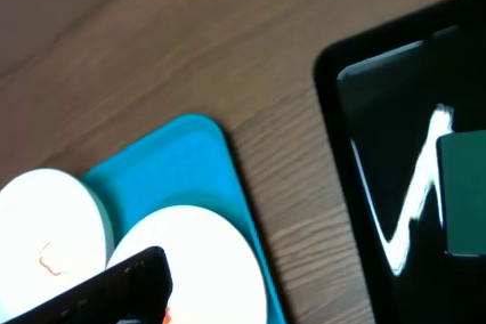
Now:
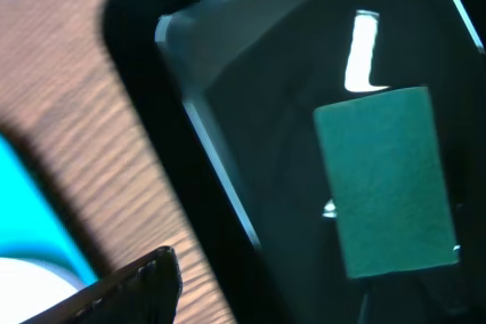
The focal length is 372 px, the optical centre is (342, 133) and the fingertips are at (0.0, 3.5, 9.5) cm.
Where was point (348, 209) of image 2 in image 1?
[455, 204]
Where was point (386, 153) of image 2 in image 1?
out of view
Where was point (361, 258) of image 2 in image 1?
[461, 240]
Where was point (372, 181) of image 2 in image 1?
[475, 187]
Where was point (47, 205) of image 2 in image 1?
[238, 182]
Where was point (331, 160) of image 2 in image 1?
[448, 170]
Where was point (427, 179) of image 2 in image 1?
out of view
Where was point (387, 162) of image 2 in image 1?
out of view
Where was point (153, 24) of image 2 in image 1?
[339, 69]
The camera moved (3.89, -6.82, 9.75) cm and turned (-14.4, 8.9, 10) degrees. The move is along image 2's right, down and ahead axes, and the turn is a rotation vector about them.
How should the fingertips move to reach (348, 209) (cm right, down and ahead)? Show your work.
Match in image 1: (455, 204)
Lens distortion: small
Corrected for the turn = (455, 204) rotated by (14.4, -8.9, -10) degrees = (396, 94)
Shift in y = 94 - 209 = -115 px
Pixels from centre = 94 - 133 = -39 px
Depth = (focal length * move down - pixels from centre * move ahead) / shift = (372 * (-6.82) - (-39) * 9.75) / (-115) = (-2537.04 - (-380.25)) / (-115) = -2156.79 / (-115) = 18.8 cm
Right of the camera = (x - centre x) * depth / focal length = (348 - 342) * 18.8 / 372 = 0.3 cm
Down from the camera = (y - centre y) * depth / focal length = (209 - 133) * 18.8 / 372 = 3.8 cm
From the fingertips = (right, down, depth) - fingertips = (0.3, 3.8, 18.8) - (0.0, 3.5, 9.5) = (0.3, 0.3, 9.3) cm
Between the fingers? no
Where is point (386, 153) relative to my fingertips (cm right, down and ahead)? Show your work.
Match in image 1: out of view, so can't triangulate
Depth by eye ~ 18.4 cm
Right of the camera = (x - centre x) * depth / focal length = (386 - 342) * 18.4 / 372 = 2.2 cm
Down from the camera = (y - centre y) * depth / focal length = (153 - 133) * 18.4 / 372 = 1.0 cm
From the fingertips = (right, down, depth) - fingertips = (2.2, 1.0, 18.4) - (0.0, 3.5, 9.5) = (2.2, -2.5, 8.9) cm
Between the fingers? no
